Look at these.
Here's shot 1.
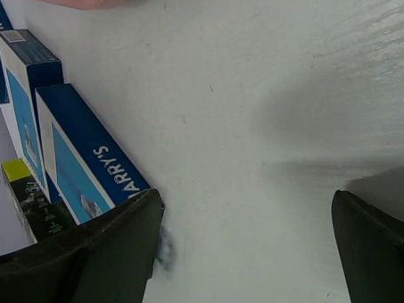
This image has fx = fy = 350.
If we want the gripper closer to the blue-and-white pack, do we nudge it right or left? Left
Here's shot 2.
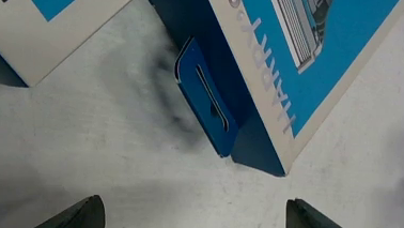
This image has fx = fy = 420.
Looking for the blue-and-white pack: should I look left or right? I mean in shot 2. Right
